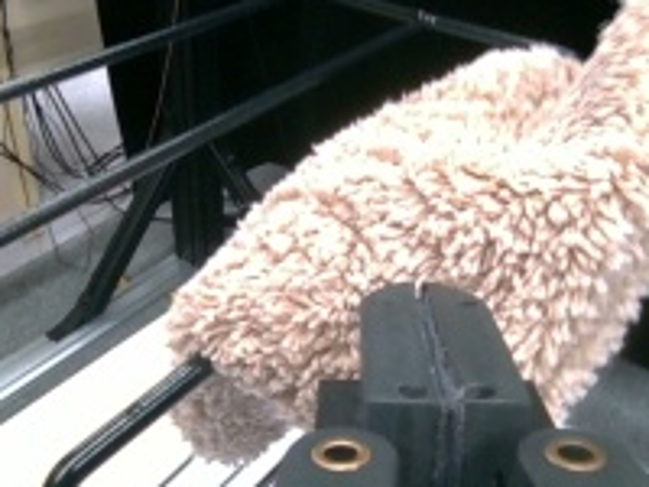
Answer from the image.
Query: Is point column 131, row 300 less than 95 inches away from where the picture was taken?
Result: yes
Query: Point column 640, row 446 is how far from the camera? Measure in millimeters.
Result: 1219 millimeters
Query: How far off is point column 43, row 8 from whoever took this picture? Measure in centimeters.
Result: 140.1 centimeters
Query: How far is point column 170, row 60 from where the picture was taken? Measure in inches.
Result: 50.3 inches
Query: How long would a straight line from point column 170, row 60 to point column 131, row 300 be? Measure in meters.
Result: 0.508 meters
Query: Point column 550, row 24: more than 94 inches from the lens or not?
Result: no
